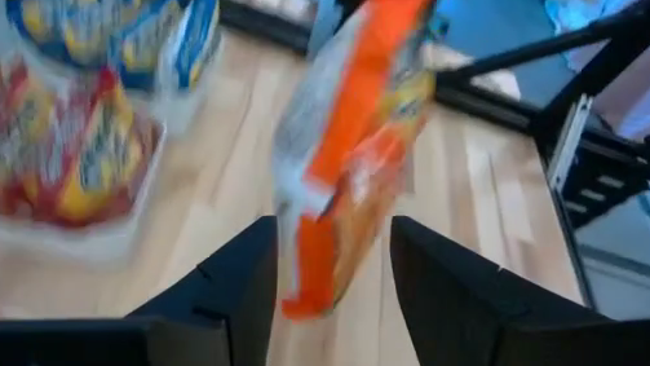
how far forward must the claw go to be level with the packet located at (353, 119)
(in centimeters) Leave out the unit.
3.7
Tell me the sideways distance I'd have to cover to line up with the packet located at (353, 119). (in centimeters) Leave out the unit. Use signs: + is right.
0.8
